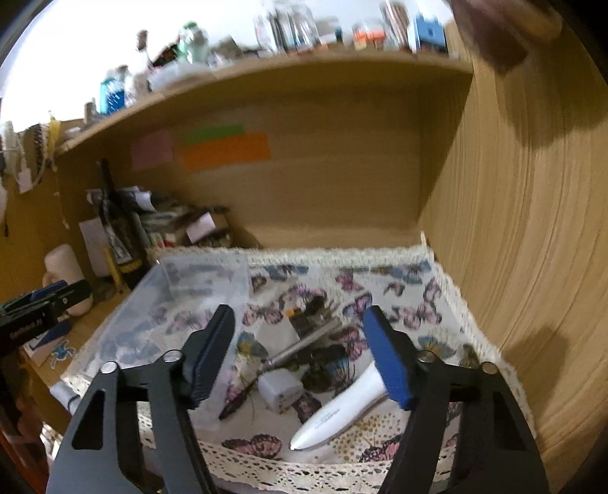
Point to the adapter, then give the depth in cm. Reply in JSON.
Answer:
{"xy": [281, 391], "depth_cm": 19.2}

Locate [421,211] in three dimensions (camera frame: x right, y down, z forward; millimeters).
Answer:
(258, -83, 437)

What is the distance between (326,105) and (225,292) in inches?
15.70

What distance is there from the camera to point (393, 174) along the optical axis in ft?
1.434

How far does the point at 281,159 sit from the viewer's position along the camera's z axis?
1.494ft

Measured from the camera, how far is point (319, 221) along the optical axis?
1.667 feet

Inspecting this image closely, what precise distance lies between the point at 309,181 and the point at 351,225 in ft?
0.438

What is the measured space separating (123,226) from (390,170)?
552 millimetres

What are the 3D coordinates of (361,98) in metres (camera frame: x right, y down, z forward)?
(0.124, -0.298, 0.373)

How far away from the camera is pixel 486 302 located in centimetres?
20.9

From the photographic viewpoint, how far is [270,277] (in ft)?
1.399

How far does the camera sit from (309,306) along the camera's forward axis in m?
0.347

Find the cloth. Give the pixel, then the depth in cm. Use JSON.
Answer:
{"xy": [399, 289], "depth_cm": 36.1}

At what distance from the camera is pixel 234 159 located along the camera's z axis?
0.465 meters

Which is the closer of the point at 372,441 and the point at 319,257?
the point at 372,441

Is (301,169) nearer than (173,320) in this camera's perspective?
No

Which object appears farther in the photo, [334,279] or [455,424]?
[334,279]

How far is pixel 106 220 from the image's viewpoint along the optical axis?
35.0cm

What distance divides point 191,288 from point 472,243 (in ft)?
1.500
